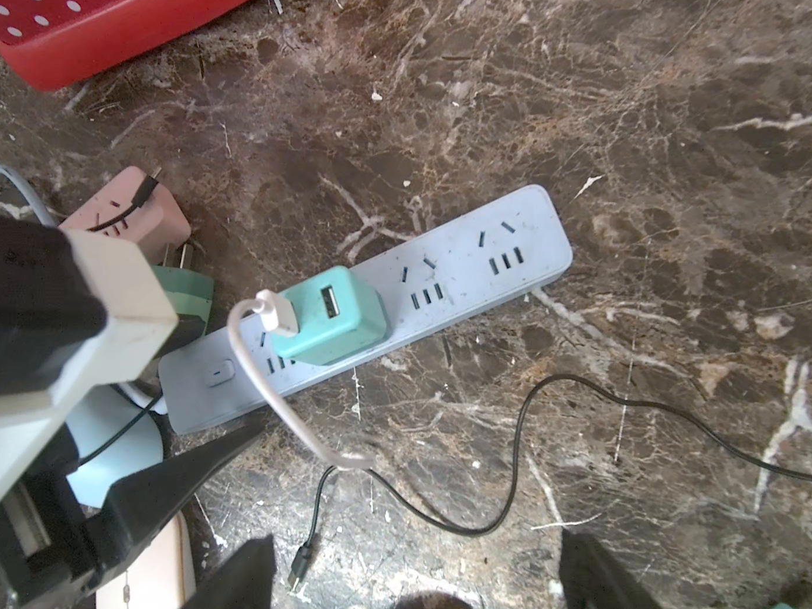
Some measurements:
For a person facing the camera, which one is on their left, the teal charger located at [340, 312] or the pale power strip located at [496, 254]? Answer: the pale power strip
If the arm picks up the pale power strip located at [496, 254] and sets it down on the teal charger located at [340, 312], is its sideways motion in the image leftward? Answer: yes
